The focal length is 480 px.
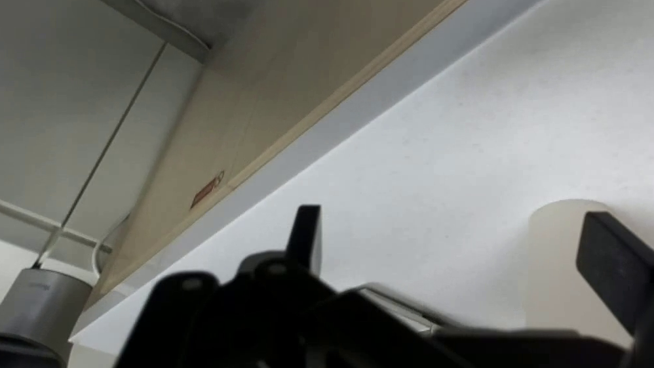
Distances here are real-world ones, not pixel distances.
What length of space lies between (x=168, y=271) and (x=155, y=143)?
2.199 feet

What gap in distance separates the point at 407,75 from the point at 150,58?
1.118 m

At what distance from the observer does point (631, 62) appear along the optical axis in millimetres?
232

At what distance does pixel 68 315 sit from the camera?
96.1cm

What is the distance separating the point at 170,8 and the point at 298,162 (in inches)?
45.19

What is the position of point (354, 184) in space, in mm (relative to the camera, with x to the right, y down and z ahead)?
(21, 0, 359)

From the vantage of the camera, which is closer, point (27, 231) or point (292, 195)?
point (292, 195)

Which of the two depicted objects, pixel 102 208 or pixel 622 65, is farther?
pixel 102 208

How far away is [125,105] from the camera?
116.6 centimetres

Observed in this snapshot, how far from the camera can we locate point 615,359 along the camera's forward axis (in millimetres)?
86

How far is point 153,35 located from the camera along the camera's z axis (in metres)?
1.287

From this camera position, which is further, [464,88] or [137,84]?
[137,84]

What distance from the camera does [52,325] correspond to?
0.937 meters

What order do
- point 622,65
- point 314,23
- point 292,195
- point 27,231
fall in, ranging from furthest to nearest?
point 27,231
point 314,23
point 292,195
point 622,65

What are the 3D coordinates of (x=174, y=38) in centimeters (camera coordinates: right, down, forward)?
(-40.7, -39.2, 131.9)

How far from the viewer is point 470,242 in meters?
0.399

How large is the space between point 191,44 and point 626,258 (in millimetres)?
1355

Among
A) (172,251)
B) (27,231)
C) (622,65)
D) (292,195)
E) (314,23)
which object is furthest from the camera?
(27,231)

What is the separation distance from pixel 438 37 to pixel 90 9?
1188 millimetres

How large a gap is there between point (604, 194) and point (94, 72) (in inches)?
44.93

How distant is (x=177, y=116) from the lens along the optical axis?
122.3cm

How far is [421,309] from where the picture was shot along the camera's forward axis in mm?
538

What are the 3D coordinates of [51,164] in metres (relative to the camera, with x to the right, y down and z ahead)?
(-0.563, -0.040, 1.033)
